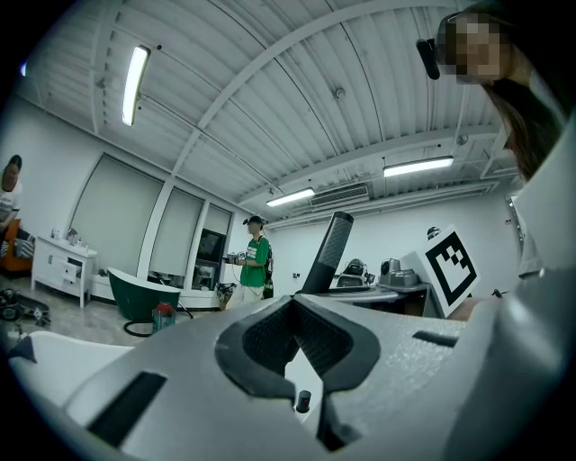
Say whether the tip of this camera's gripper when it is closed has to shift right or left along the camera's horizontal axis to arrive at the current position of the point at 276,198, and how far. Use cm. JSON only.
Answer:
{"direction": "left", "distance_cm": 28.1}

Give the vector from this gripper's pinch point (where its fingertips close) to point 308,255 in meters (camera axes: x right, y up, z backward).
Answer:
(0.519, -0.659, -3.564)

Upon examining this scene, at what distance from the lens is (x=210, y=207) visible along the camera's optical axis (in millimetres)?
3208

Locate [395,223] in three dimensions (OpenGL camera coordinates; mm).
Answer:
(2448, 132, -2655)

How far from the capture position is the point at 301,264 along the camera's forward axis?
3.711 m

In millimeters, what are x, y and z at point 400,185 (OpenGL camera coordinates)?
(2465, 983, -2417)

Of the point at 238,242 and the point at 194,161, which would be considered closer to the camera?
the point at 194,161

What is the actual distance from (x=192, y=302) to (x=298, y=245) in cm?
305.5

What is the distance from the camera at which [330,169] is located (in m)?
2.111

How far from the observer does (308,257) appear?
144.12 inches

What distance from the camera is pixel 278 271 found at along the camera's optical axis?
4056 mm

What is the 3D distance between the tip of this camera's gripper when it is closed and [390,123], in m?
2.356

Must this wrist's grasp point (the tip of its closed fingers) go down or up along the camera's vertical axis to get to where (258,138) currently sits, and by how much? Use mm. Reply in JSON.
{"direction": "up", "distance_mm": 1451}

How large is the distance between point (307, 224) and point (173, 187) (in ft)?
11.752

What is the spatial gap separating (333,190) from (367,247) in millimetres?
1540

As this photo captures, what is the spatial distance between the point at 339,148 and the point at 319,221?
2.128 meters

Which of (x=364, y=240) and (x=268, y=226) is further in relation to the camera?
(x=268, y=226)

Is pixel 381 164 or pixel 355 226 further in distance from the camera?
pixel 355 226

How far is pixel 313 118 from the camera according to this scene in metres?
1.475

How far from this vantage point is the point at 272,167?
2.434 metres

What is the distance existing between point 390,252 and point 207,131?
13.623 feet

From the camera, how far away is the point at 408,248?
93.83 inches

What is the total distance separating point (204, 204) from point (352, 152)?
3346 millimetres

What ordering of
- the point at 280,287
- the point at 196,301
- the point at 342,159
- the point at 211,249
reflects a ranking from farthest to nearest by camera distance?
the point at 280,287, the point at 211,249, the point at 196,301, the point at 342,159

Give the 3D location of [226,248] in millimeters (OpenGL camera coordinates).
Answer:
(-1660, -492, -3381)

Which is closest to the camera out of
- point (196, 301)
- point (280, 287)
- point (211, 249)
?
point (196, 301)

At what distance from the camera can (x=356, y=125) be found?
1468 millimetres
